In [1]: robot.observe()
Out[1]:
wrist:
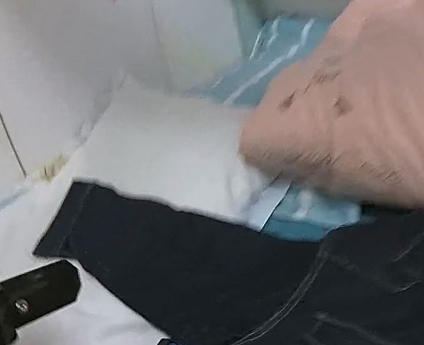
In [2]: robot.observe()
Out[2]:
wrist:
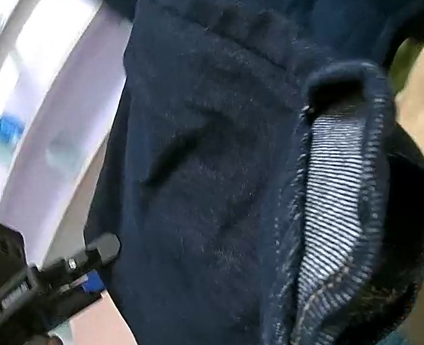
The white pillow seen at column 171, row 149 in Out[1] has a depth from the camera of 58.5cm.
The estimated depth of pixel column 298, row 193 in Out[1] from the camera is 57.5cm.
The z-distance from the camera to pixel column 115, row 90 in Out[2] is 117.4cm.
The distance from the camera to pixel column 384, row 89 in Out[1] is 45.4cm.
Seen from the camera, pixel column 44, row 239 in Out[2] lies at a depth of 135.3cm.
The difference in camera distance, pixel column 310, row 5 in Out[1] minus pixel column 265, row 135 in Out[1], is 47.4cm.
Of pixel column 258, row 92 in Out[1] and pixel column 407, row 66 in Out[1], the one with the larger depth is pixel column 258, row 92 in Out[1].
